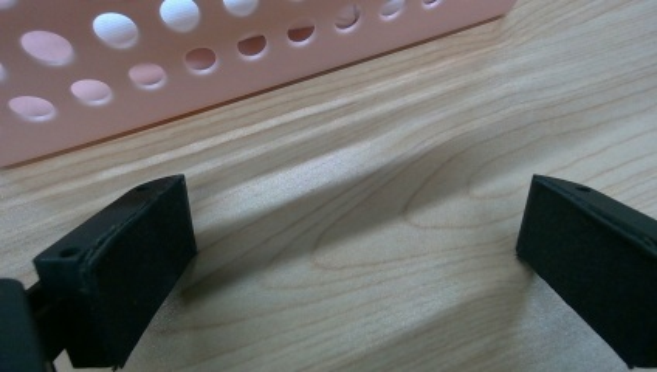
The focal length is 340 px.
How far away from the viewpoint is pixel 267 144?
109 mm

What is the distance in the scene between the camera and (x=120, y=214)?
0.065 meters

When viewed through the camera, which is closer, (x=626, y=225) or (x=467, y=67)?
(x=626, y=225)

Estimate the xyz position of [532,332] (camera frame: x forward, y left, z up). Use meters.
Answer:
(0.087, -0.053, -0.038)

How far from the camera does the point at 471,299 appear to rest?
90 mm

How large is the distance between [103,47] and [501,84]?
0.122 m

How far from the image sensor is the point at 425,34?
121mm

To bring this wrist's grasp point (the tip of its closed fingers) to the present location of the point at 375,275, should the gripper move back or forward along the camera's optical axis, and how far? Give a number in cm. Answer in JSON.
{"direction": "back", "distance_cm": 1.9}

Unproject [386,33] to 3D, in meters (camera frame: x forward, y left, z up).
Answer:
(0.113, -0.019, 0.051)

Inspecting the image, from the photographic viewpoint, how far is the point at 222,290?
0.091 metres

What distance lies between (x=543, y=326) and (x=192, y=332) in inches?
3.60

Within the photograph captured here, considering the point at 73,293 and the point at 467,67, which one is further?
the point at 467,67

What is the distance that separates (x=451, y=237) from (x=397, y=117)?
1.71 inches

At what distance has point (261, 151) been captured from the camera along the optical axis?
0.354 ft

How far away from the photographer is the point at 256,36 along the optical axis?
95 mm

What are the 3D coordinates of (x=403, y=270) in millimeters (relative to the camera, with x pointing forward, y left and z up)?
(93, -21, -23)

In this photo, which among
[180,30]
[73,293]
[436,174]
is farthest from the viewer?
[436,174]

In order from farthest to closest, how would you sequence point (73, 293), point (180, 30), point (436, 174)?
1. point (436, 174)
2. point (180, 30)
3. point (73, 293)

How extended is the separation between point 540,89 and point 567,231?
6.9cm

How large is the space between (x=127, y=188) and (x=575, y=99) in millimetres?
152

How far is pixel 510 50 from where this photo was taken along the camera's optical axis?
12.6 cm

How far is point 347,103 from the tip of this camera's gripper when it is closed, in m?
0.031

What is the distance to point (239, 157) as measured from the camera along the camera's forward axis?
0.107 metres

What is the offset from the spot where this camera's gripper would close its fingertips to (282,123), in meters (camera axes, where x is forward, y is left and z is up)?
(0.001, 0.025, 0.023)

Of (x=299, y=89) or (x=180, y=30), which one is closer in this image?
(x=180, y=30)

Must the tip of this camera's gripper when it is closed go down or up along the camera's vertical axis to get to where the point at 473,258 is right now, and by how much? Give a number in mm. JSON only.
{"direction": "down", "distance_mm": 18}

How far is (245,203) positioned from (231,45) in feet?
0.148
